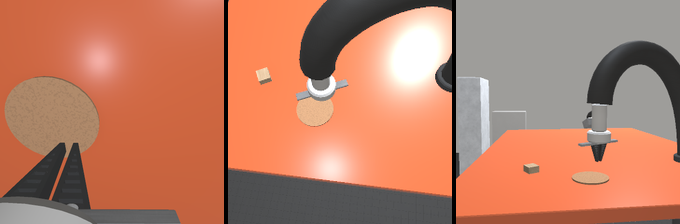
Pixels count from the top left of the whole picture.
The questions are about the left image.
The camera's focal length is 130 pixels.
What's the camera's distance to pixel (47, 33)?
Looks like 10.6 centimetres.
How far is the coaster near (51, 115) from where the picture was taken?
The coaster near (51, 115) sits about 13.4 centimetres away.
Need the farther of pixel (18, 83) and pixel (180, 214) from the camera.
I think pixel (180, 214).
